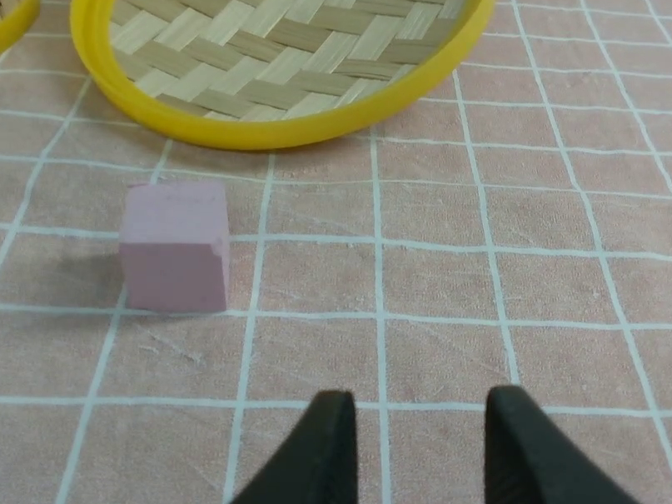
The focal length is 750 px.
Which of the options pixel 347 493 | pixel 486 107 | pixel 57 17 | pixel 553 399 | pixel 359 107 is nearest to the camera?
pixel 347 493

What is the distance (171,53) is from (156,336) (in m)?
0.185

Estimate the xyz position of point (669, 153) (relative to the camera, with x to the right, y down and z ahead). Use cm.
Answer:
(16.9, -5.0, 37.2)

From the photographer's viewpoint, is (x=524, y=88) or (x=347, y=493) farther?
(x=524, y=88)

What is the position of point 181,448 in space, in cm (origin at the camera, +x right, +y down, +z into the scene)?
(-4.8, 6.2, 24.2)

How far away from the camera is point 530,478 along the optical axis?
0.285ft

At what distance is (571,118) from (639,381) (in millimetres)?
172

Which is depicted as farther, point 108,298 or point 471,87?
point 471,87

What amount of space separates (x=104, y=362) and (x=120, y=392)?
0.049ft

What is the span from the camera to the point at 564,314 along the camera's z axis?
28.9 centimetres

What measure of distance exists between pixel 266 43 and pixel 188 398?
0.216 metres

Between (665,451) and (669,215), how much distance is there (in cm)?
13.0

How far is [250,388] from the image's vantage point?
259mm

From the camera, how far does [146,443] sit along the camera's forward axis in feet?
0.798

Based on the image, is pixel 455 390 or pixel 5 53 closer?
pixel 455 390

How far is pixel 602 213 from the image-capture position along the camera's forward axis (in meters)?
0.335

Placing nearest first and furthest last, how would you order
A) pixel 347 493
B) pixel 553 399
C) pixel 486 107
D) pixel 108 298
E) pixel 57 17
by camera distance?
pixel 347 493
pixel 553 399
pixel 108 298
pixel 486 107
pixel 57 17

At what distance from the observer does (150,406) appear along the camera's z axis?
0.253 m

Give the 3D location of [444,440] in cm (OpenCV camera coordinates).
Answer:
(3.6, 6.2, 24.7)

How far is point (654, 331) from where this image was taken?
284mm

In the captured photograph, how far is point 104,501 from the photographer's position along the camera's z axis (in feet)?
0.750

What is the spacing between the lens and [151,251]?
26.1 cm

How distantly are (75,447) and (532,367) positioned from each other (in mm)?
155
